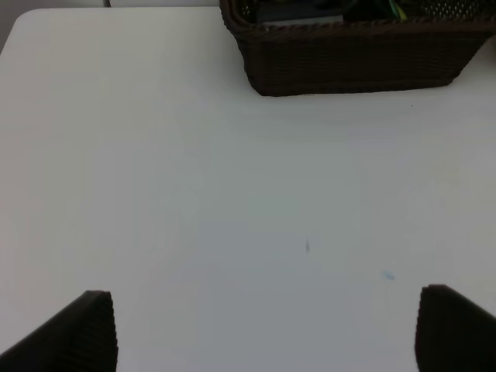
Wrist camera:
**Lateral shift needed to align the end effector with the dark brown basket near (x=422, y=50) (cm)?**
17.3 cm to the right

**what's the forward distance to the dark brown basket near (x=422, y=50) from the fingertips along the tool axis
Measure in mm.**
398 mm

